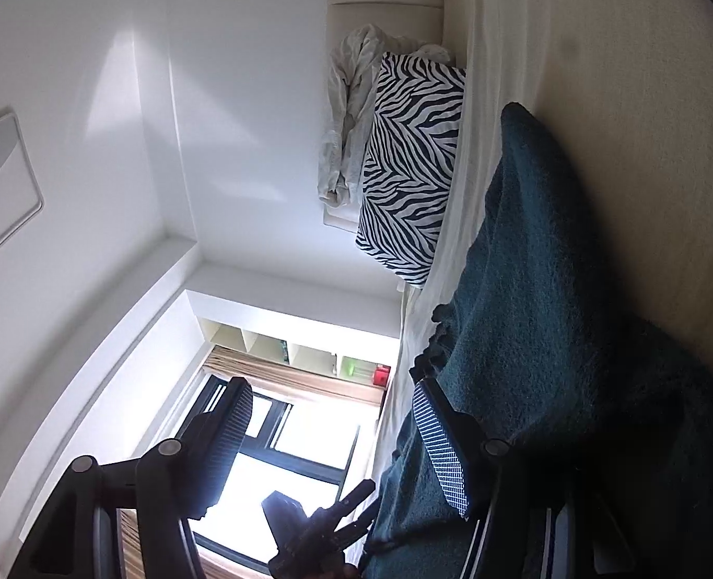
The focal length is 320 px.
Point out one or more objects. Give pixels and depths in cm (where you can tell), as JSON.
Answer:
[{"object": "window", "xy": [290, 460]}, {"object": "garment", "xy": [551, 288], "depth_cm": 9.1}]

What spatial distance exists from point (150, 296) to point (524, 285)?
106.80 inches

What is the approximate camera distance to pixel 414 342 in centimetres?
69.8

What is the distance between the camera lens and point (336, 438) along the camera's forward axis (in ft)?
8.806

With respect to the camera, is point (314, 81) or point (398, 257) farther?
point (314, 81)

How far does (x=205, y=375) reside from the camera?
2.930m

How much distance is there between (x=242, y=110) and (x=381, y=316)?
1837 mm

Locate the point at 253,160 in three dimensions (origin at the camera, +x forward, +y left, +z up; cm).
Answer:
(210.4, 72.4, 93.3)

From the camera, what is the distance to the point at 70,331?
1.738 m

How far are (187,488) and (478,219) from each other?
0.310 metres

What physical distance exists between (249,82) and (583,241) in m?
2.255

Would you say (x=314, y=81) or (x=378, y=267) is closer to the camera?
(x=314, y=81)

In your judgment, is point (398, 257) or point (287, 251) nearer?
point (398, 257)

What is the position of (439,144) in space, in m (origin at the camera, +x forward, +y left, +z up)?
(0.628, -0.182, 0.309)

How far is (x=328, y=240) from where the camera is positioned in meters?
2.410

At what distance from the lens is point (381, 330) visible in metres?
2.397

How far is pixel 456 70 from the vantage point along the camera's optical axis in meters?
0.527

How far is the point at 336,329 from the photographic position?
2.425 m
